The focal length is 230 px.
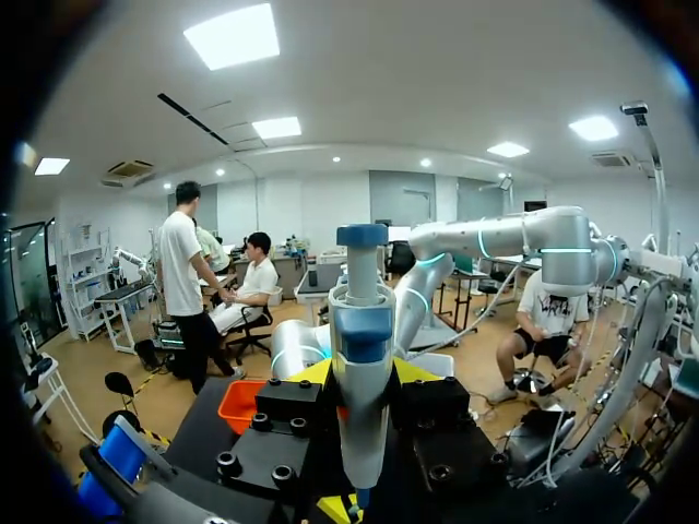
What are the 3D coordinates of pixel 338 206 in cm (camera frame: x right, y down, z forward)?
(-51.5, -151.3, 511.5)

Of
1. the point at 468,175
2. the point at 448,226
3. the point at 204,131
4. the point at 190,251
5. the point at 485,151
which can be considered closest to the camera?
the point at 448,226

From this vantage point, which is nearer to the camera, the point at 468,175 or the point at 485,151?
the point at 485,151

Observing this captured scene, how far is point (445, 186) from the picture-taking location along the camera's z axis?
5456mm

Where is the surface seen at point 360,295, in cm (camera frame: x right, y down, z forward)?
(0.0, 0.8, 8.6)

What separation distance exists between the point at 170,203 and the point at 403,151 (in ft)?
19.164

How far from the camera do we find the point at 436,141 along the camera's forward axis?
325.9 centimetres

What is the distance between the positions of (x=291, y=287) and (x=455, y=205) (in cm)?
456.4

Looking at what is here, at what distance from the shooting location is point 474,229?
49.2 cm

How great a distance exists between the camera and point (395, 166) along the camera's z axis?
477.9cm

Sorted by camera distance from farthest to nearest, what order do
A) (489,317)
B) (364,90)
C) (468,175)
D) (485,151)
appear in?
(468,175)
(485,151)
(489,317)
(364,90)

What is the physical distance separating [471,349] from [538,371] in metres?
0.811

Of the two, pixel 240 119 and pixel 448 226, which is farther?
pixel 240 119

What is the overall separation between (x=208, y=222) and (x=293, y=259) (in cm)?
296.9

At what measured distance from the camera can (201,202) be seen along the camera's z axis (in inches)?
180.59

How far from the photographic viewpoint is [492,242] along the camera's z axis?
0.461 metres

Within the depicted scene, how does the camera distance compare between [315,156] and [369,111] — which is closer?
[369,111]

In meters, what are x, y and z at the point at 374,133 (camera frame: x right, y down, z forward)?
(0.203, -2.130, 3.076)

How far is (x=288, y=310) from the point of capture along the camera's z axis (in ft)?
11.207

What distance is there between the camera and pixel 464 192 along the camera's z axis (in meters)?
5.551

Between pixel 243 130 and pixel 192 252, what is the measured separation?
6.935 ft

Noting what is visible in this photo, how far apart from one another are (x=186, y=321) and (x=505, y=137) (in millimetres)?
4417

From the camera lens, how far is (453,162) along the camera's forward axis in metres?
4.121
